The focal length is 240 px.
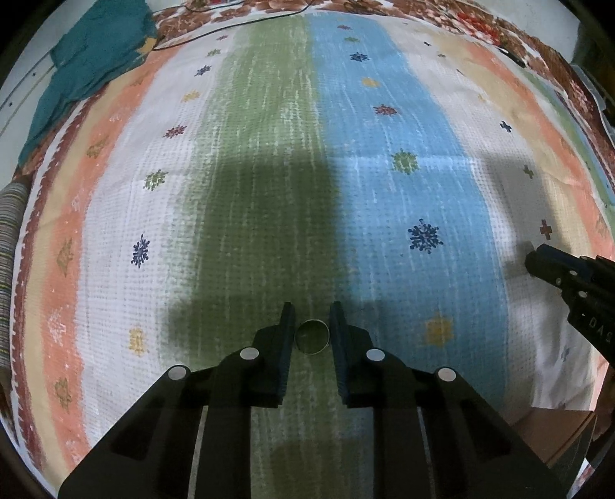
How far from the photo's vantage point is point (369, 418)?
102 mm

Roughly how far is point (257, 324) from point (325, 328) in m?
0.04

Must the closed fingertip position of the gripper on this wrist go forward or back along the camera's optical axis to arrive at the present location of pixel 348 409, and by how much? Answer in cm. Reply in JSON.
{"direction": "back", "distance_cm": 2.6}

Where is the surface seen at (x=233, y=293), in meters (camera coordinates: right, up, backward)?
(-0.043, -0.022, -0.124)

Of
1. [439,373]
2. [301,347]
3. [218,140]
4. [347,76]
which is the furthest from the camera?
[347,76]

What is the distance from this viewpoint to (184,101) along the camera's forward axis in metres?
0.18

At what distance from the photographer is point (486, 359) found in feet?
0.36

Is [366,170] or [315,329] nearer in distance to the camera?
[315,329]

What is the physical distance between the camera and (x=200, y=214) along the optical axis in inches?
5.48

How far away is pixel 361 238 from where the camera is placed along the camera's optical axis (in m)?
0.14

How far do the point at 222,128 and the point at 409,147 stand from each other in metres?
0.15

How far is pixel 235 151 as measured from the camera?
0.16m

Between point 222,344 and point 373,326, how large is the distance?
82 mm

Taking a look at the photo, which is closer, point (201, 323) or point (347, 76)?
point (201, 323)

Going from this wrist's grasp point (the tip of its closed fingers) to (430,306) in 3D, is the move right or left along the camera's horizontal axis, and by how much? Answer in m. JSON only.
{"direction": "right", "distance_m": 0.070}

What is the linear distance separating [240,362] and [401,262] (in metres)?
0.10

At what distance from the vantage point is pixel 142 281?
124mm

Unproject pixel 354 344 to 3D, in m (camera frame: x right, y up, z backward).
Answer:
(0.016, -0.034, -0.083)

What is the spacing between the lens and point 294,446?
0.10 m

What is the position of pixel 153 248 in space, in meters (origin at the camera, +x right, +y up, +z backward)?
(-0.104, 0.003, -0.131)

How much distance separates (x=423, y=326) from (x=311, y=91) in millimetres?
207

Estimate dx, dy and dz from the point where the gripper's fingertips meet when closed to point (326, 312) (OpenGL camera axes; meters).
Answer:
(0.008, 0.004, 0.008)

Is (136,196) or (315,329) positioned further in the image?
(136,196)

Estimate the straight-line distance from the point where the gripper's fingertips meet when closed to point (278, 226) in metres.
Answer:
0.06

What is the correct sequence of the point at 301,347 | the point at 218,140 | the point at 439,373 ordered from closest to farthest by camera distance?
the point at 439,373
the point at 301,347
the point at 218,140

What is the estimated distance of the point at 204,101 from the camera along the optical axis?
0.18 metres

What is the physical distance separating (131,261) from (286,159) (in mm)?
131
